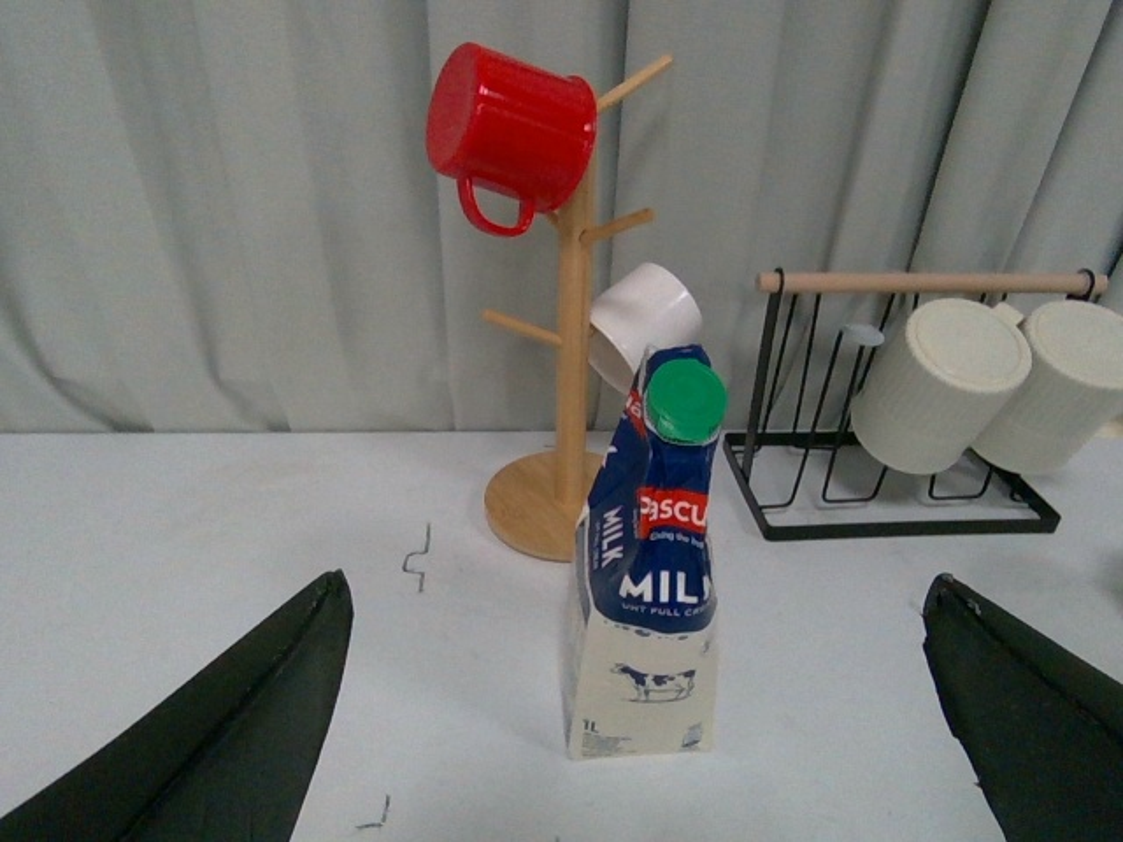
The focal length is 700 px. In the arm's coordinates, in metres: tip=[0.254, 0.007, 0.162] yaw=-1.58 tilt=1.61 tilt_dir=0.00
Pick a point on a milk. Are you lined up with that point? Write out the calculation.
Milk: at (653, 579)
Going straight down, the gripper lands: below the image
Offset right in the image: about 0.031 m
Offset up in the image: about 0.134 m
Image right, in the arm's axes = (cos(yaw), sin(yaw)) = (cos(-1.58), sin(-1.58)) = (-0.009, -1.000)
Image up, in the arm's axes = (-sin(yaw), cos(yaw)) = (1.000, -0.009)
Move = offset right * image right + offset up * image up = 0.031 * (-0.009, -1.000) + 0.134 * (1.000, -0.009) = (0.134, -0.032) m
Goal = tip + move = (0.254, 0.007) + (0.134, -0.032) = (0.388, -0.025) m
Length of the move = sqrt(0.134^2 + (-0.032)^2) = 0.138 m
Lined up (within 0.02 m)? 0.138 >= 0.02, so no
